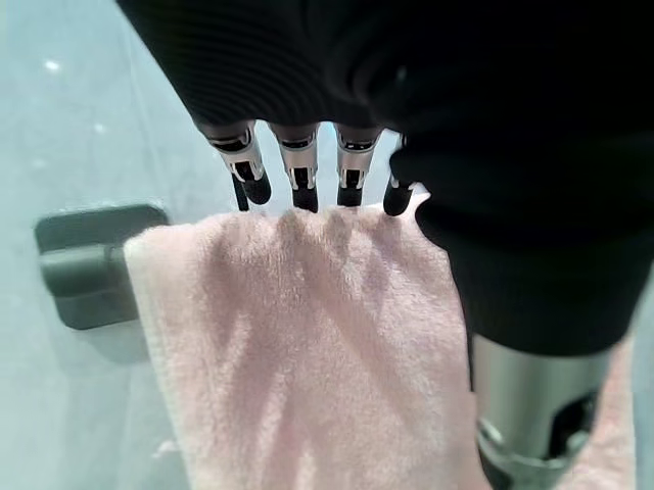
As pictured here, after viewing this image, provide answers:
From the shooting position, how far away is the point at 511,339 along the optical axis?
0.062 meters

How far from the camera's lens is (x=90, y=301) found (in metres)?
0.216

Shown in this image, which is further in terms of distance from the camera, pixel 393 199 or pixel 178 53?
pixel 393 199

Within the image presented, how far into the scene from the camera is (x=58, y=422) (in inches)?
8.57

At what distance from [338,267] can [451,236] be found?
151 millimetres

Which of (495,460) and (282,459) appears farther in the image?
(282,459)

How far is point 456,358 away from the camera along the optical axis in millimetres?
235

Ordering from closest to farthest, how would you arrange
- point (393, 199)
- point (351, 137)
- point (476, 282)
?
point (476, 282) < point (351, 137) < point (393, 199)

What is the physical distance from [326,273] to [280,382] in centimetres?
8.4

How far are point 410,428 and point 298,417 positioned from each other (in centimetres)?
8.4

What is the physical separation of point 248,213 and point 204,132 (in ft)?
0.334

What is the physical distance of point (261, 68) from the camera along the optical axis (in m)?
0.069

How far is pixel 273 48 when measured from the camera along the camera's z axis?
0.063m

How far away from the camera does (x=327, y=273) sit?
0.703 ft

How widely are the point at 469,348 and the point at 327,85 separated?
7.0 cm

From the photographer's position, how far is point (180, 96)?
0.083 meters

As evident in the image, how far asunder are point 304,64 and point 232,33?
0.014 meters

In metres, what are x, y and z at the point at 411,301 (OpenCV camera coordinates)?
(0.055, 0.027, 0.229)

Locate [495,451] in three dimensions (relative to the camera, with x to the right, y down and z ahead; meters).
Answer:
(0.041, 0.047, 0.081)

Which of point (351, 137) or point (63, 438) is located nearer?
point (351, 137)

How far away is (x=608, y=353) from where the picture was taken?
0.210ft

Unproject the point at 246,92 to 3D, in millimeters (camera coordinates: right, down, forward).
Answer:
(-21, -42, 78)

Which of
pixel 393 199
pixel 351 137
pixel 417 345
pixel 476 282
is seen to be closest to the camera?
pixel 476 282
